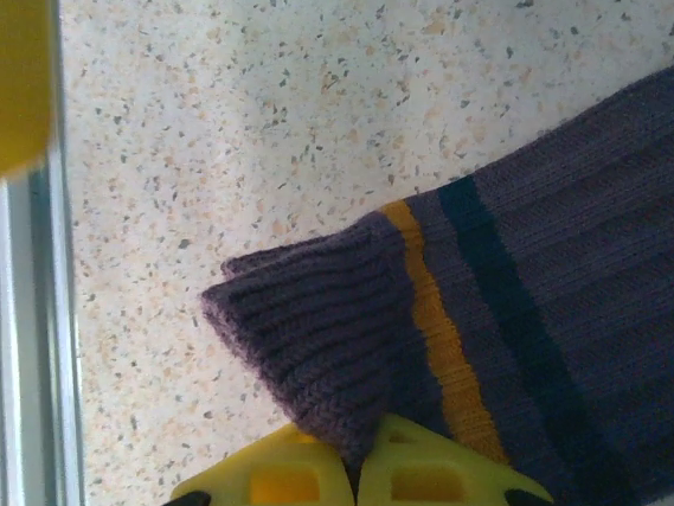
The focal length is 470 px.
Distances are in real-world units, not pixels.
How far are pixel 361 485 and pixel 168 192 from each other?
14.2cm

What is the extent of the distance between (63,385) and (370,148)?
172 mm

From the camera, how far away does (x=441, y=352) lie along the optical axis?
0.112 m

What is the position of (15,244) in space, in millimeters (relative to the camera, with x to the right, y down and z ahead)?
(-150, -4, 218)

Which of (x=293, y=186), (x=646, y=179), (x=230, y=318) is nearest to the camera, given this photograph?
(x=230, y=318)

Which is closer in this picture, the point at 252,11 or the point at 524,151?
the point at 524,151

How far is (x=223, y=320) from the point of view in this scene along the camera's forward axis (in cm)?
8.0

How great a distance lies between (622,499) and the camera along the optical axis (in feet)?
0.323

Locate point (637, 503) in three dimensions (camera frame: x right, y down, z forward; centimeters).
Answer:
(6.7, 5.6, 9.9)

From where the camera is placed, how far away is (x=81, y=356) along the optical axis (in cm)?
19.4

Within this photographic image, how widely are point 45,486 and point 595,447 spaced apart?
9.04 inches

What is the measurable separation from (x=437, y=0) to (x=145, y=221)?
0.128 m

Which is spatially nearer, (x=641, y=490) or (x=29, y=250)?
(x=641, y=490)

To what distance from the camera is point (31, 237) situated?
22.2cm

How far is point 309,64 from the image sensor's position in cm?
15.1

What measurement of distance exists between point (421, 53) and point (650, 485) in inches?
4.85

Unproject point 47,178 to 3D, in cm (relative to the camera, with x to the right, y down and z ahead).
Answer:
(-13.1, -3.4, 21.4)

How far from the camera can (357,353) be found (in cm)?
9.0

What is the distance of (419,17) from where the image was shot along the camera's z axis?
0.135 m

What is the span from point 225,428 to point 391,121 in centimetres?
11.6

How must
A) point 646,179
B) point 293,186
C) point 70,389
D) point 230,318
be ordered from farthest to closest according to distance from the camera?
point 70,389, point 293,186, point 646,179, point 230,318

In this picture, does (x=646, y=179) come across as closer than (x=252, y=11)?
Yes

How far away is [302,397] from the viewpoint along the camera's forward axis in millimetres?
78
